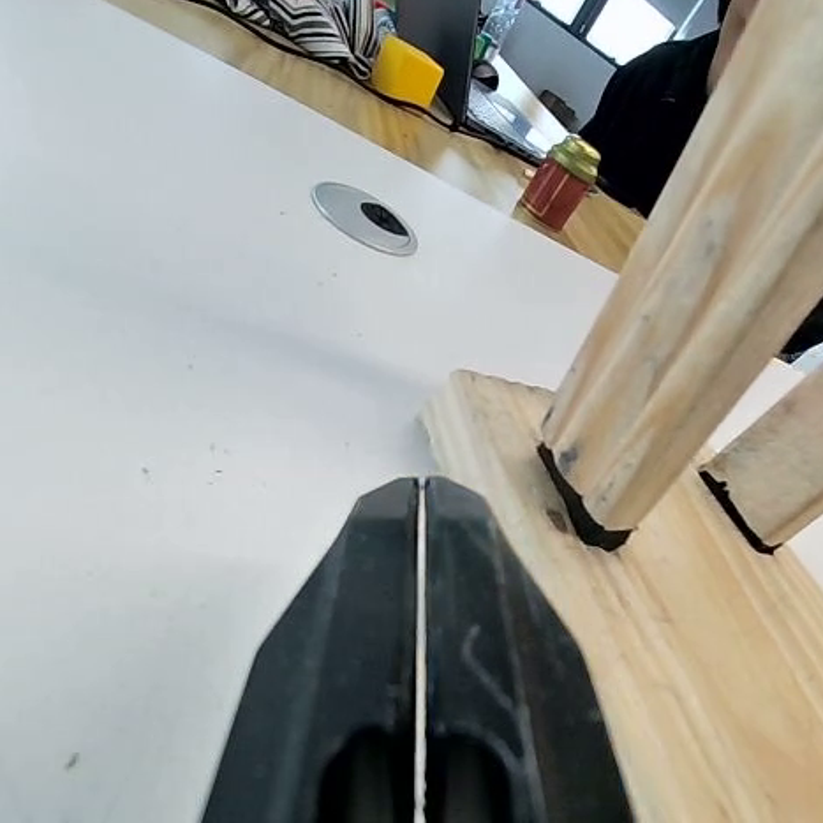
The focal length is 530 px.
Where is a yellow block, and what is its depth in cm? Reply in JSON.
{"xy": [411, 69], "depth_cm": 52.9}
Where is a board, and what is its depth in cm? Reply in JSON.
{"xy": [675, 682], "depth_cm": 12.0}
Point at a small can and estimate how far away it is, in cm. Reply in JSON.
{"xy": [556, 161], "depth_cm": 49.6}
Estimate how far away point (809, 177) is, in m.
0.103
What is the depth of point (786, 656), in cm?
14.9
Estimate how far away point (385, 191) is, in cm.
32.8
